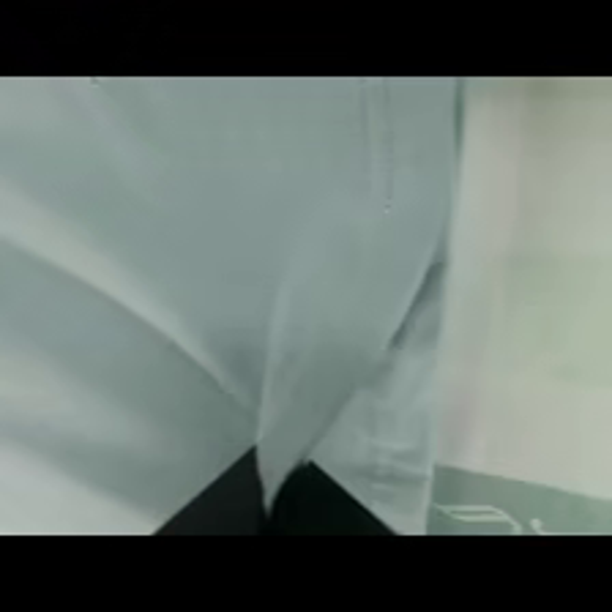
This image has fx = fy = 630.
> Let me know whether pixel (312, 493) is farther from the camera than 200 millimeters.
no
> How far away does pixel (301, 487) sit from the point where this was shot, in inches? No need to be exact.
6 inches, roughly.
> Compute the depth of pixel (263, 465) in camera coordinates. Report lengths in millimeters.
About 177 millimeters.
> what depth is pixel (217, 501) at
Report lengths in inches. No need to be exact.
Pixel (217, 501) sits about 6 inches away.
